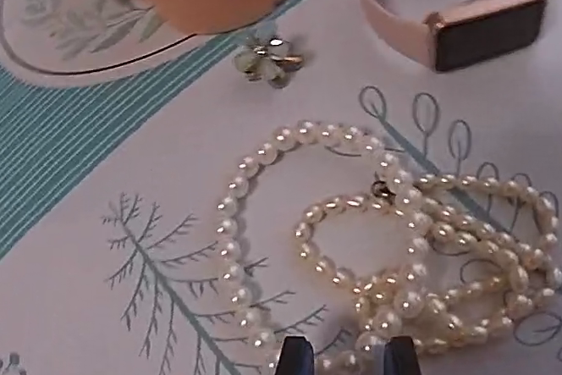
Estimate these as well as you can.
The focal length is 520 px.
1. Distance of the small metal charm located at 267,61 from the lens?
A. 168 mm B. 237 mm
A. 168 mm
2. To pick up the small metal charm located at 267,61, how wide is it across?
19 mm.
